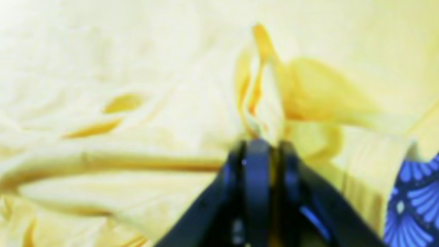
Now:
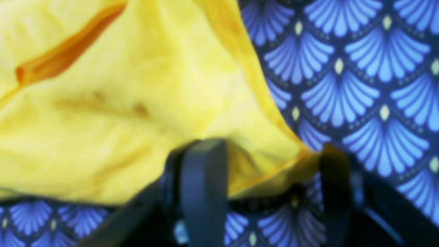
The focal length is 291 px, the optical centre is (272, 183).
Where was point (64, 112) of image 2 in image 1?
hidden
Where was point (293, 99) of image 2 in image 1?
[435, 244]
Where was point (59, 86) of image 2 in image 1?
hidden
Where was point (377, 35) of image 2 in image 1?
out of view
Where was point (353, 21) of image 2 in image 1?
out of view
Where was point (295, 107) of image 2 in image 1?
out of view
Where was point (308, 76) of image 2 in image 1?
out of view
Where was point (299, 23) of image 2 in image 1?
out of view
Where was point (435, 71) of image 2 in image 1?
out of view
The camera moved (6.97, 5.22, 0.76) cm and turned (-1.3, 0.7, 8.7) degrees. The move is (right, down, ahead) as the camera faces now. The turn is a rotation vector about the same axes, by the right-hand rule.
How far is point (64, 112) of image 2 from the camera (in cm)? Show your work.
In image 1: hidden, so can't triangulate
Depth ≈ 13.8 cm
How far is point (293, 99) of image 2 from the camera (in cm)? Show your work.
In image 1: (435, 244)
Lens distortion: small
Without the rotation = (435, 244) rotated by (1.3, -0.7, -8.7) degrees = (437, 212)
Disparity in x = 437 - 293 = 144 px
Pixels from centre = 437 - 272 = 165 px
Depth = (focal length * move right - pixels from centre * move ahead) / disparity = (291 * 6.97 - 165 * 0.76) / 144 = (2028.27 - 125.4) / 144 = 1902.87 / 144 = 13.2 cm
